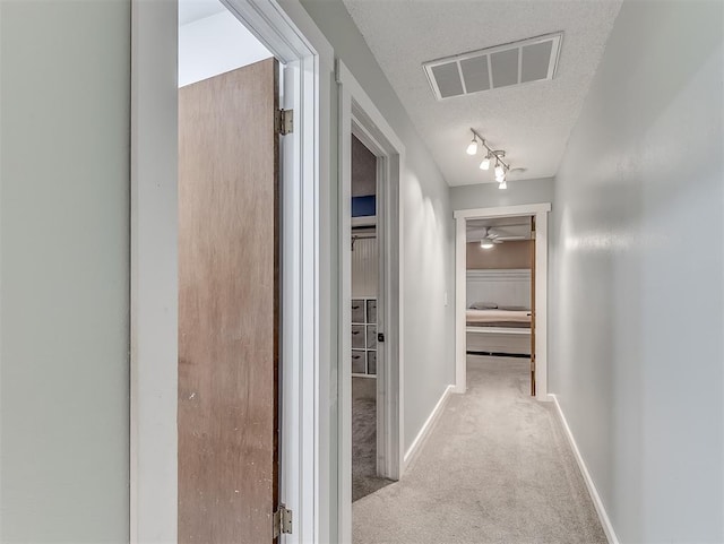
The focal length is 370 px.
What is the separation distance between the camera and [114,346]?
2.30ft

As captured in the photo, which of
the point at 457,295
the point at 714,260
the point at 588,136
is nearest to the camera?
the point at 714,260

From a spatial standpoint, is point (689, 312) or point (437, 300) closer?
point (689, 312)

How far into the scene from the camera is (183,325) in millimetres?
1523

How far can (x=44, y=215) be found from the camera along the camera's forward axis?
1.98 feet

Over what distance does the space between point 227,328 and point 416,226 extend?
6.08ft

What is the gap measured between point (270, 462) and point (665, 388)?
1.34 meters

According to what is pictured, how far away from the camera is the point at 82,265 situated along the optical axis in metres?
0.65

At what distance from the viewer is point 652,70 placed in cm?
127

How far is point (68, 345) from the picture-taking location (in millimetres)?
631

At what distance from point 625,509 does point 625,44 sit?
77.1 inches

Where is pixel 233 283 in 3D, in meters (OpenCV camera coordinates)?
(-0.49, 0.04, 1.43)

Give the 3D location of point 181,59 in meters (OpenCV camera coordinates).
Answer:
(-0.81, -0.96, 1.69)

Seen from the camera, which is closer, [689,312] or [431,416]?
[689,312]

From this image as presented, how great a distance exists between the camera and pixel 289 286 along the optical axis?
1.41 metres

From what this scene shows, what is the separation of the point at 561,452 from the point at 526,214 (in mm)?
2486

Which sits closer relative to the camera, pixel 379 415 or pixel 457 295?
pixel 379 415

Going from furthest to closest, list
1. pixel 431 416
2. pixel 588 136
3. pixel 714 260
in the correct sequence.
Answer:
1. pixel 431 416
2. pixel 588 136
3. pixel 714 260

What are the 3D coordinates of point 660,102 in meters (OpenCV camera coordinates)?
(0.96, -0.54, 1.20)

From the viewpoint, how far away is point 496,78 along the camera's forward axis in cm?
219

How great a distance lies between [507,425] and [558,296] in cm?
134

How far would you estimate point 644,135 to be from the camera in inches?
53.0

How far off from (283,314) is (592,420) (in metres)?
1.95
